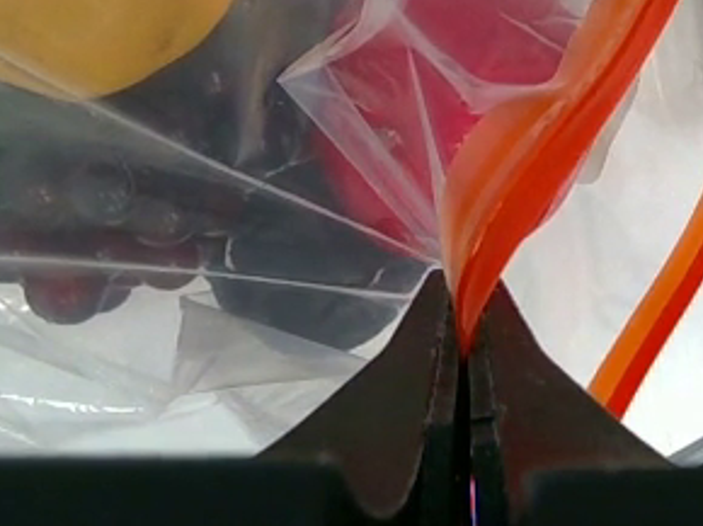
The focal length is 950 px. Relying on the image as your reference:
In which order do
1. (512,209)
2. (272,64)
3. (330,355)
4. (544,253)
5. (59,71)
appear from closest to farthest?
(512,209) → (59,71) → (272,64) → (330,355) → (544,253)

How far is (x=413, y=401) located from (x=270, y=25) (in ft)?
0.73

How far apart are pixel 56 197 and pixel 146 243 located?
3.1 centimetres

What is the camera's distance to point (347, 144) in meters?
0.30

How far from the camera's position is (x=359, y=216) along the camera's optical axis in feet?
1.04

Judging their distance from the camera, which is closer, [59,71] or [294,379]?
[59,71]

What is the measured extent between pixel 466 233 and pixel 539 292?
0.27m

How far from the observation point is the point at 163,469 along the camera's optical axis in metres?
0.04

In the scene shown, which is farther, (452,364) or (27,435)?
(27,435)

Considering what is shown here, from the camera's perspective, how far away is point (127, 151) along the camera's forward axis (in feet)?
0.97

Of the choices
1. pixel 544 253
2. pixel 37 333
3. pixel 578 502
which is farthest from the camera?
pixel 544 253

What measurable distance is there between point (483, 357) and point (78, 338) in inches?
10.00

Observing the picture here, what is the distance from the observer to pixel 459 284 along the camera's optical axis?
12.9cm

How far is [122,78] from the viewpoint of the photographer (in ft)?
0.85

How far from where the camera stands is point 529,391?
9.5 cm

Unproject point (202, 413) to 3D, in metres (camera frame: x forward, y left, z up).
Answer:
(0.367, 0.054, -0.055)

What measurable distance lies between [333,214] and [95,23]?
10.0cm

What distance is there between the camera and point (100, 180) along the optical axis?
0.985ft

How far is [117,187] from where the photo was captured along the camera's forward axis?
0.30 metres

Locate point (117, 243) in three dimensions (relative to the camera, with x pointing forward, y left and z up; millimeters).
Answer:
(312, 73, 7)

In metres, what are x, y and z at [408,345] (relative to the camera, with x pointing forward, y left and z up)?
(0.111, -0.007, -0.009)

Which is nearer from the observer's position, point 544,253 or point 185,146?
point 185,146

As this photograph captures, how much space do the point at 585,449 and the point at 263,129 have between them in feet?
0.78
